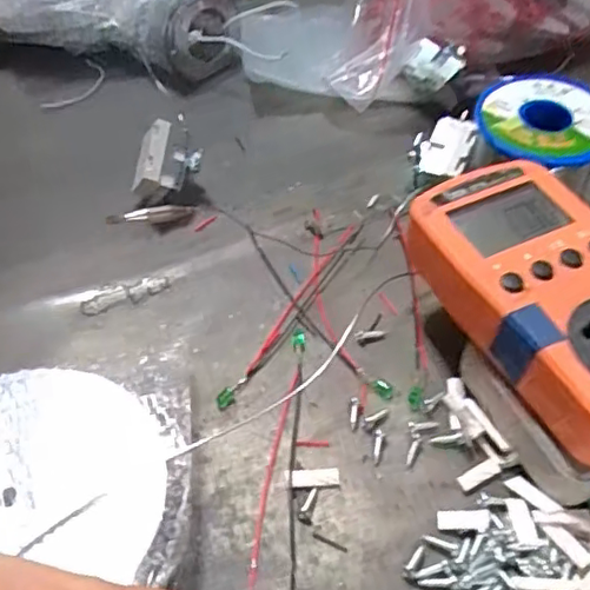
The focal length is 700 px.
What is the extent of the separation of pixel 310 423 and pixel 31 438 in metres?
0.115

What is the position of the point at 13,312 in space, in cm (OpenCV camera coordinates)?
(-13.8, 0.9, 33.7)

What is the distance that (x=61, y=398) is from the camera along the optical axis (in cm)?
29.1

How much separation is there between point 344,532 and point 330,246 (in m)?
0.151

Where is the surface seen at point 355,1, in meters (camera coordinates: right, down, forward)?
(0.039, -0.192, 0.453)

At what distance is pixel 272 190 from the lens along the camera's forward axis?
1.309 ft

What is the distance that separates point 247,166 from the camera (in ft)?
1.358

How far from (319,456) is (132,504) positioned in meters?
0.081

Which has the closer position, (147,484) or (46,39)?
(147,484)

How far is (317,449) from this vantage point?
29.6 centimetres

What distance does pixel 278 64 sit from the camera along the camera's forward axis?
443 millimetres

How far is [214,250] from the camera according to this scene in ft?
1.200

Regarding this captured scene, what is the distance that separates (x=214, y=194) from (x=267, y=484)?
18.1 centimetres

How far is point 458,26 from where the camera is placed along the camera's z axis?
42.9 cm

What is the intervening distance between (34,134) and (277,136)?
0.491 ft

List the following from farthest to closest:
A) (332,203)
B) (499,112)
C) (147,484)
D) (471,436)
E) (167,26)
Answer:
(167,26) → (332,203) → (499,112) → (471,436) → (147,484)

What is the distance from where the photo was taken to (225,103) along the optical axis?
1.482ft

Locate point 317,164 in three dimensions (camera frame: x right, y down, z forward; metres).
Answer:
(0.013, -0.077, 0.409)

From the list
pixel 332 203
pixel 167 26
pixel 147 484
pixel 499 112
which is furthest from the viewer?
pixel 167 26

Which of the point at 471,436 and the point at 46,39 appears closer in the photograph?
the point at 471,436

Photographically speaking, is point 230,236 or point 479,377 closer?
point 479,377

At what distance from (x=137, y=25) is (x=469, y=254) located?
0.968 feet

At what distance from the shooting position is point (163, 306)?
0.345 m
